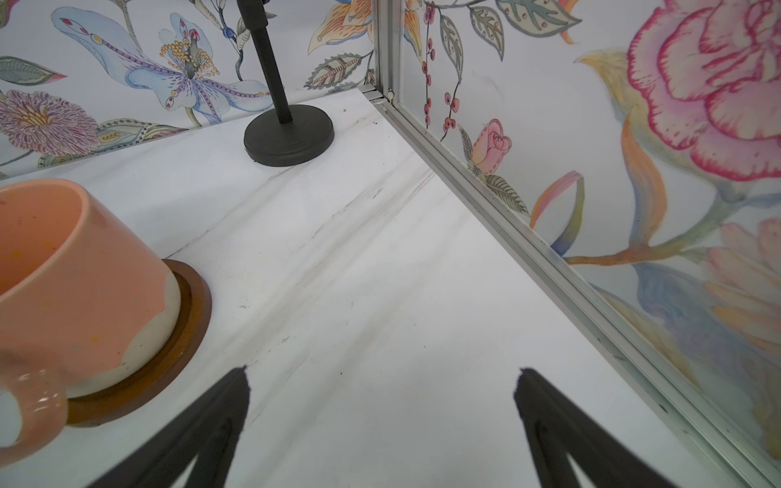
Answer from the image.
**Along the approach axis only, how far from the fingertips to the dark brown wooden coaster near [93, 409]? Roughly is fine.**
4 centimetres

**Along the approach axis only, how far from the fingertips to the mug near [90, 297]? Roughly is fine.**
4 centimetres

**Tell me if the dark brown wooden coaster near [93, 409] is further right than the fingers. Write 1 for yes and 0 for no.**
0

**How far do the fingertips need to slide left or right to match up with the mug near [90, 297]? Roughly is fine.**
Left by 14 centimetres

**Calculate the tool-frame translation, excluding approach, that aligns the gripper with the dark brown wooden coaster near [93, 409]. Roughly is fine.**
Left by 18 centimetres, down by 8 centimetres

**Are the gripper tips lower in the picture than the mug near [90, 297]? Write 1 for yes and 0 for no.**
1

